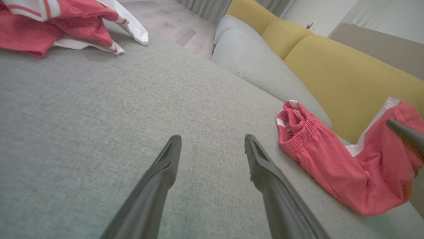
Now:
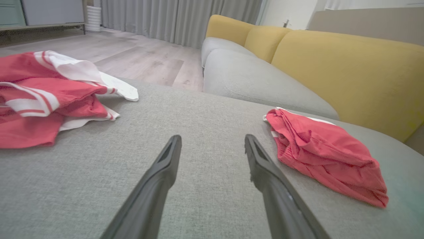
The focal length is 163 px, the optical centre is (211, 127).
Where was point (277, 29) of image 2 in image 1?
[299, 28]
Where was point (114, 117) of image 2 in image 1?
[118, 51]
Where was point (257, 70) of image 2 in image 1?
[269, 62]
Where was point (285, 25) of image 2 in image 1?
[308, 27]
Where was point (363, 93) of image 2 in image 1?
[363, 114]
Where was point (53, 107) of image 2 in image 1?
[52, 14]
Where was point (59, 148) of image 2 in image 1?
[48, 63]
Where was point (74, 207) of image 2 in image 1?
[53, 128]
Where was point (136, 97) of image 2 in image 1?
[146, 40]
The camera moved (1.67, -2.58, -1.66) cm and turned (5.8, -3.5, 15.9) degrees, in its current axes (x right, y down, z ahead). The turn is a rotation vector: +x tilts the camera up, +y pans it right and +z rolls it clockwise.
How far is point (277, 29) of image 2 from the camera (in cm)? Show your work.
In image 1: (299, 28)
Lens distortion: small
With the camera's turn undone = (299, 28) rotated by (-5.8, 3.5, -15.9) degrees = (279, 26)
Disparity in y = 26 - 29 = -3 px, too small to triangulate
Estimated depth ~ 161.7 cm
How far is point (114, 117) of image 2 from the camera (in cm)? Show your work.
In image 1: (118, 51)
Lens distortion: small
With the camera's turn undone = (118, 51) rotated by (-5.8, 3.5, -15.9) degrees = (120, 97)
Disparity in y = 97 - 117 = -20 px
Pixels from centre = 97 - 127 = -30 px
Depth = (focal length * move down - pixels from centre * move ahead) / disparity = (163 * (-2.58) - (-30) * (-1.66)) / (-20) = (-420.54 - 49.8) / (-20) = -470.34 / (-20) = 23.5 cm
